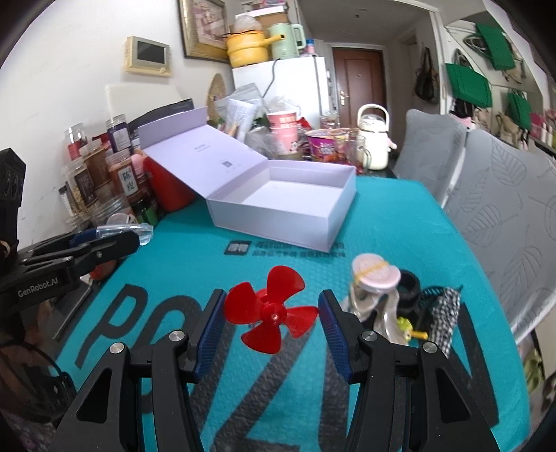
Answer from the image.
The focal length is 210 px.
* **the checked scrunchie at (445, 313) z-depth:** 161 mm
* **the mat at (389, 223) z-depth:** 339 mm
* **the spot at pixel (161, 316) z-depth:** 240 mm
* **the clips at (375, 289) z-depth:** 186 mm
